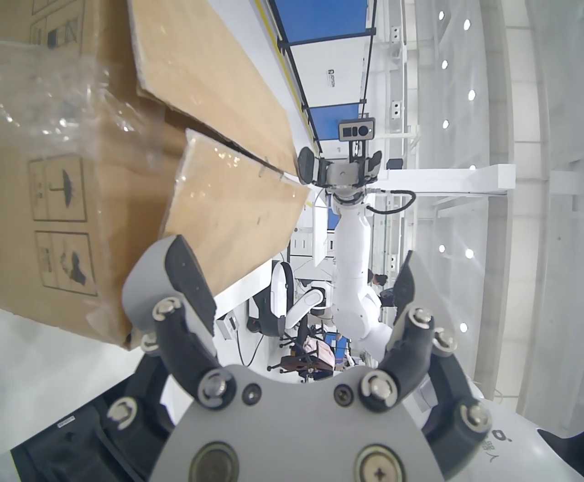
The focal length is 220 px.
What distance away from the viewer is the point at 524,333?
16.728 ft

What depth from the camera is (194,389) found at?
6.4 cm

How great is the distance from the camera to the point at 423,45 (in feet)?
18.508

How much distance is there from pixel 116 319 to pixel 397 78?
7.444m

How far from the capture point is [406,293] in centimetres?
9.9

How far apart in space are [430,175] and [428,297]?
6.580 meters

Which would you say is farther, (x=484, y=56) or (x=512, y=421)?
(x=484, y=56)

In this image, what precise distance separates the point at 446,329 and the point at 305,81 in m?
4.034

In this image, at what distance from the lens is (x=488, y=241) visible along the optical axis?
5669 millimetres

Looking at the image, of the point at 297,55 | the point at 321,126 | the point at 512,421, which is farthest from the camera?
the point at 321,126

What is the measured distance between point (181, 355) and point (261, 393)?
2.9 centimetres

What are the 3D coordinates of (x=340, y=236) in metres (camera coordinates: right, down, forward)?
(0.099, -0.010, 0.516)

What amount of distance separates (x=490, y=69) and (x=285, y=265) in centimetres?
681.0

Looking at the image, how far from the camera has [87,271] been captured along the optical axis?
0.106 metres

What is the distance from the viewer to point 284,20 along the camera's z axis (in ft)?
7.485

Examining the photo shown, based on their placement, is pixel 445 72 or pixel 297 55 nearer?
pixel 297 55

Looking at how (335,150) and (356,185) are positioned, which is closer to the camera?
(356,185)

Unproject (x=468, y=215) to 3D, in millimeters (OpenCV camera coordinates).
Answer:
(4777, -723, 5972)

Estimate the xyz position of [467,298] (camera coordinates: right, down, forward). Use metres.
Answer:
(4.784, 1.624, 5.973)

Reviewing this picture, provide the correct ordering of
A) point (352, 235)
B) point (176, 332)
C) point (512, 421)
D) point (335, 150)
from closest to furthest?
point (176, 332), point (512, 421), point (352, 235), point (335, 150)

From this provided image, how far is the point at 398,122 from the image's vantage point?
5927 millimetres

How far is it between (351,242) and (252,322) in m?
1.781

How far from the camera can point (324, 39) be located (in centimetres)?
251.7
